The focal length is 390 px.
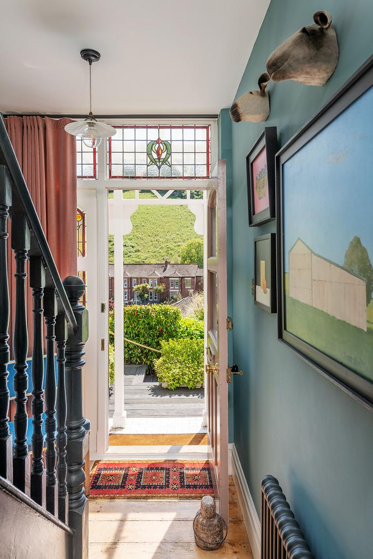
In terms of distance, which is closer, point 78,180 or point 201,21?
point 201,21

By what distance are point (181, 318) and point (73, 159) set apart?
3980 millimetres

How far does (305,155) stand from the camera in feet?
3.61

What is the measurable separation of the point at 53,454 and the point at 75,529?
38 centimetres

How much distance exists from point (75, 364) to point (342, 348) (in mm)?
1019

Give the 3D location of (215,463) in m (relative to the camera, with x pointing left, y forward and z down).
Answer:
(-0.18, 2.37, 1.11)

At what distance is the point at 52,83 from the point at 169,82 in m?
0.73

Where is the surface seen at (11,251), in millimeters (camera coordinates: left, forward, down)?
(1164, 2592, -187)

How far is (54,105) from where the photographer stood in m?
2.77

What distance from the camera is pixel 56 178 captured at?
2.83 metres

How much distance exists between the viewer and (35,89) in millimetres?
2514

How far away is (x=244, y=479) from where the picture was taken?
2.30 metres

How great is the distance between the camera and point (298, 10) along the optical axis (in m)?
1.29

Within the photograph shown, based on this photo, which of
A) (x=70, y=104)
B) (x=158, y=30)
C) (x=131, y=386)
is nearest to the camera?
(x=158, y=30)

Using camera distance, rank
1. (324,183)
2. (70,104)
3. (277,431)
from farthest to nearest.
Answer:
1. (70,104)
2. (277,431)
3. (324,183)

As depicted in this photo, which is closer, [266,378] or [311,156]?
[311,156]

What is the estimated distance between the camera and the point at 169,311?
635 cm

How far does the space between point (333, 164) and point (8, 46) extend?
194 cm

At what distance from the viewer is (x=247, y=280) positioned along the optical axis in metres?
2.26

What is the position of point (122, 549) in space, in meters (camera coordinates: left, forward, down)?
(0.33, 2.03, 1.41)

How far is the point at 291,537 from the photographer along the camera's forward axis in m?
1.10

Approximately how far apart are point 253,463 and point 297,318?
1234 mm
